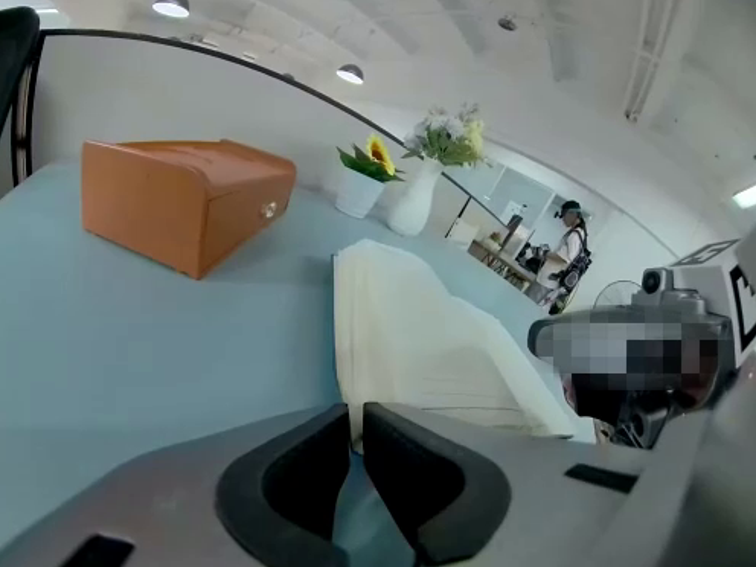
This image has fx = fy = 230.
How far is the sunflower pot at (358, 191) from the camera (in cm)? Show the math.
True span ≈ 8.7 cm
Edges: (339, 187), (374, 203)
Span in pixels = √((374 − 339)² + (203 − 187)²) = 38 px
Depth = focal length × true span ÷ span in pixels = 230 × 8.7 ÷ 38 = 52.7 cm
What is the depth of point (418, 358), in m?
0.165
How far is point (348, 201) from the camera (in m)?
0.508
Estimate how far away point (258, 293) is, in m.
0.182
